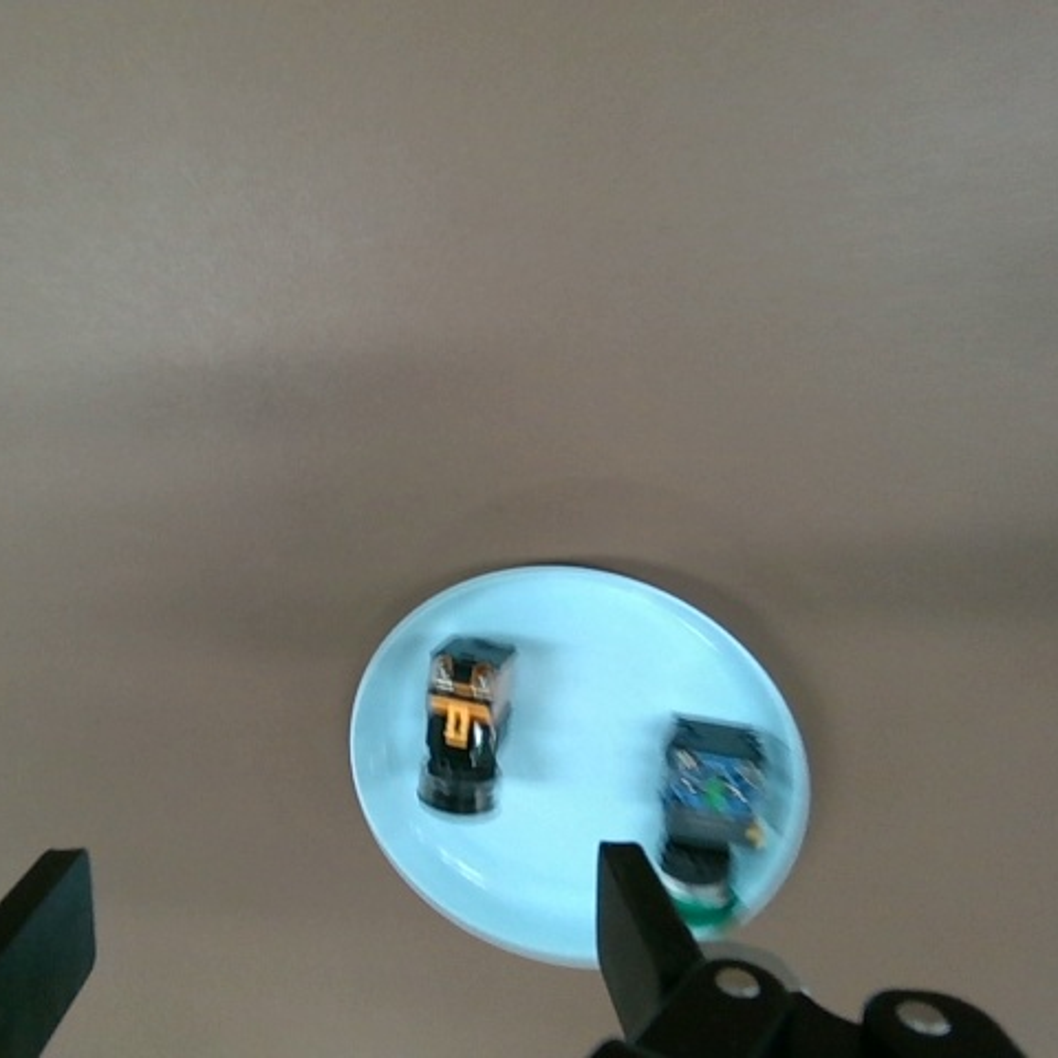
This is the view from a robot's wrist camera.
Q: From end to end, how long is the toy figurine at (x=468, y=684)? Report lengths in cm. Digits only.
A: 7.0
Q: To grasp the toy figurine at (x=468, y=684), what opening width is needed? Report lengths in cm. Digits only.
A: 2.9
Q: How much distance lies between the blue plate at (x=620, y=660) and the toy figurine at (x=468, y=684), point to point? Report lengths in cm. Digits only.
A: 6.6
